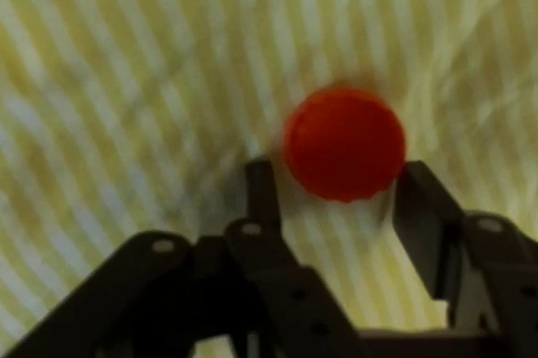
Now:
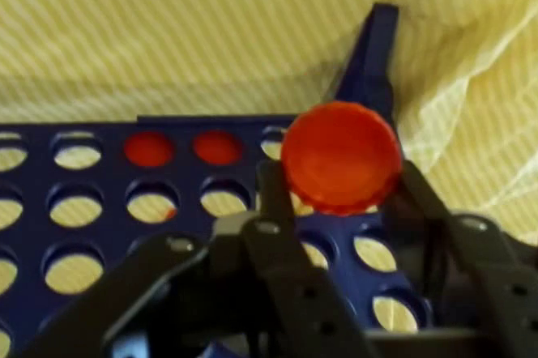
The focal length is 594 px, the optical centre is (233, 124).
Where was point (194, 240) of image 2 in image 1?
on the gripper
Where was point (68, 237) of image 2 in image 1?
moved
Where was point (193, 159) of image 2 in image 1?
out of view
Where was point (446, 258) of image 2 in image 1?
on the gripper
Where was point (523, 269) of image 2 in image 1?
on the gripper
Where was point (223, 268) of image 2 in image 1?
on the gripper
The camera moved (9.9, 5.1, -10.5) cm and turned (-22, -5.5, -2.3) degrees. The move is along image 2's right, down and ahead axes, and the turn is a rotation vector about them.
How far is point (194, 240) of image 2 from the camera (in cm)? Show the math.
In image 1: it moves with the camera, so can't triangulate
Estimated depth ≈ 12.1 cm
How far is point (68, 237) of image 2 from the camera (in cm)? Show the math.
In image 1: it moved, so can't triangulate
Estimated depth ≈ 26.0 cm
